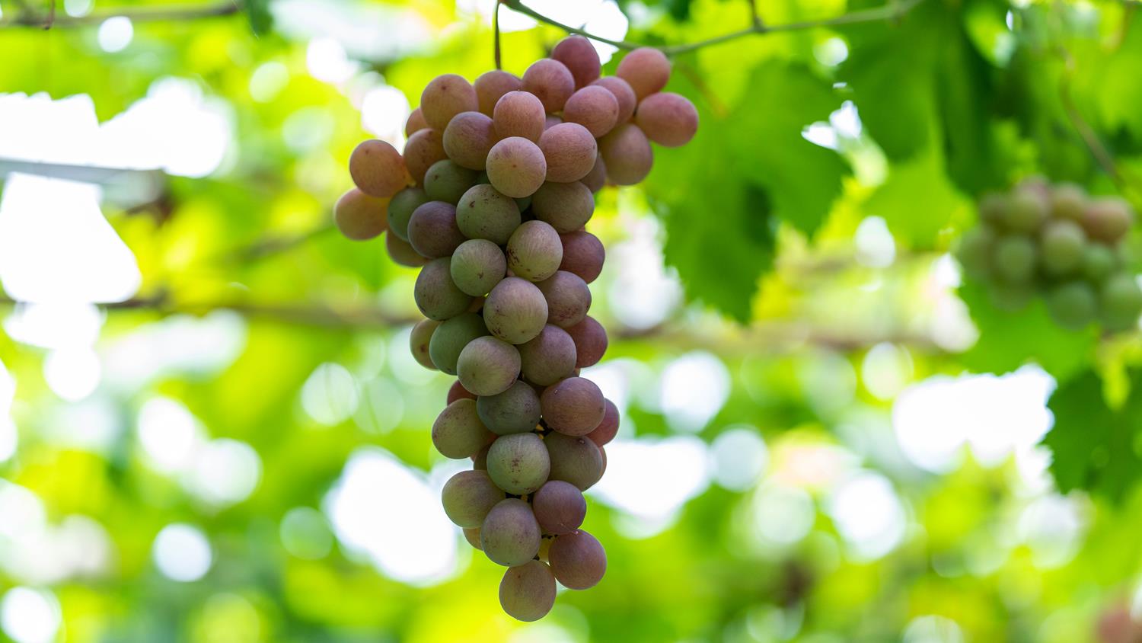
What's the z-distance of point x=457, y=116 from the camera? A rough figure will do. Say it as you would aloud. Five hundred millimetres
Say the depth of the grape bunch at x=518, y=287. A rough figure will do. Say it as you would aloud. Four hundred sixty-two millimetres
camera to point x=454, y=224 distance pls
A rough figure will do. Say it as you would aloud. Four hundred ninety-five millimetres
